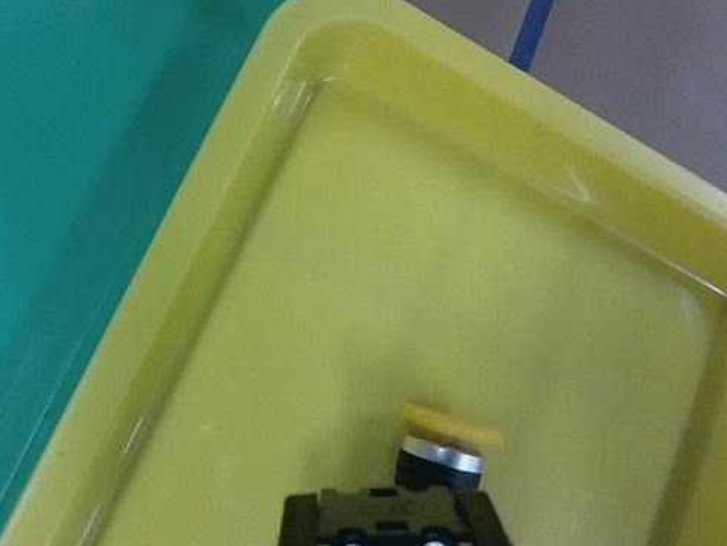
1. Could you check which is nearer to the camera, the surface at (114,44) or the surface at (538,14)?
The surface at (114,44).
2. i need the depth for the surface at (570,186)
11.3 inches.
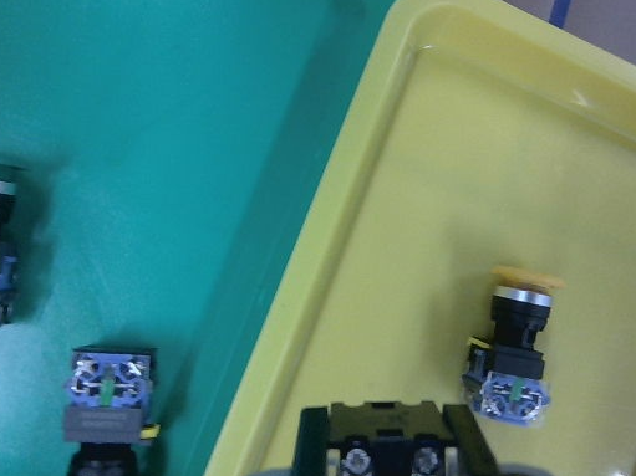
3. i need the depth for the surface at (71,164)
11.2 inches.
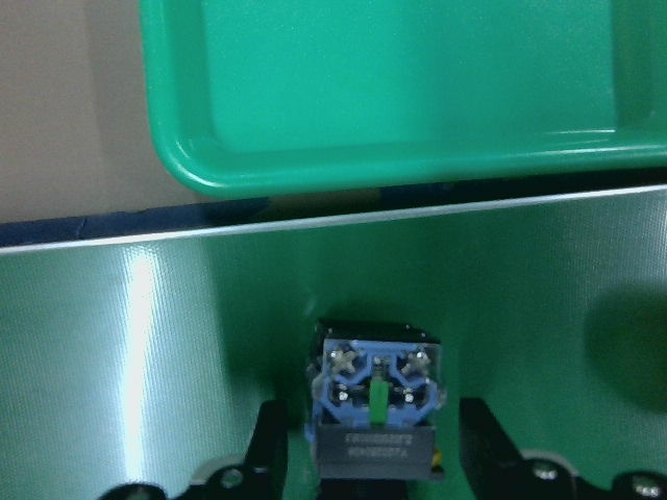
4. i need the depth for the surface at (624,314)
6.5 inches.
